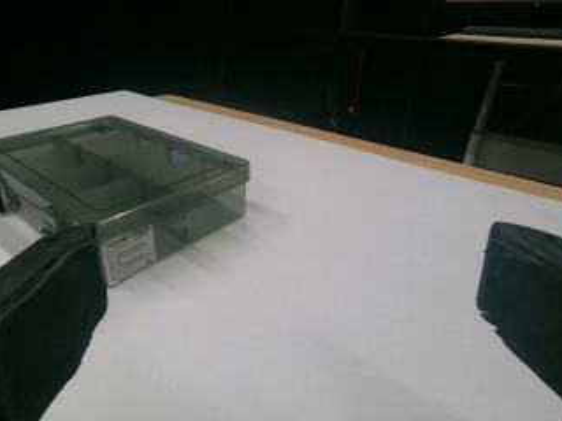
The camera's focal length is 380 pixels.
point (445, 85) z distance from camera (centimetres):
163.0
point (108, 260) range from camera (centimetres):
21.8
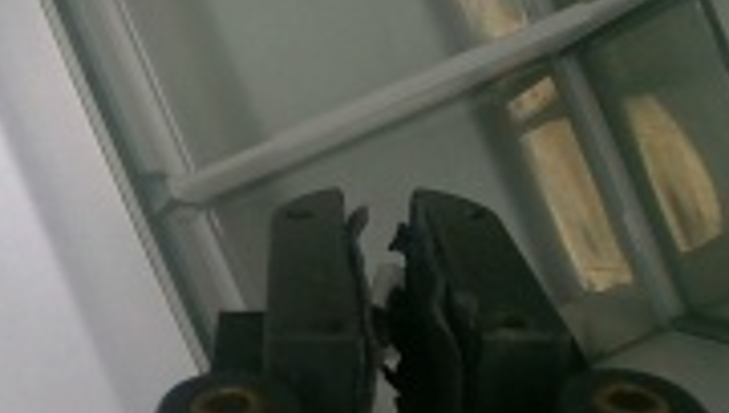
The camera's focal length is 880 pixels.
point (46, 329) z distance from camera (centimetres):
13.2
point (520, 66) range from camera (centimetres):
13.7
